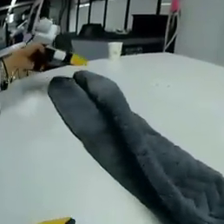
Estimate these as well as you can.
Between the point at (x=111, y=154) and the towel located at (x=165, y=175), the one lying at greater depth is the point at (x=111, y=154).
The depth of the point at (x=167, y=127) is 0.320 meters.
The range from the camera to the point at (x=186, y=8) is 2.378 meters.
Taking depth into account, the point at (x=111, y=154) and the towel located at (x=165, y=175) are 0.097 meters apart.
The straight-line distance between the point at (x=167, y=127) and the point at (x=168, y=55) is 0.918 meters.
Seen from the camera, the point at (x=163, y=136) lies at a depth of 0.286 meters.
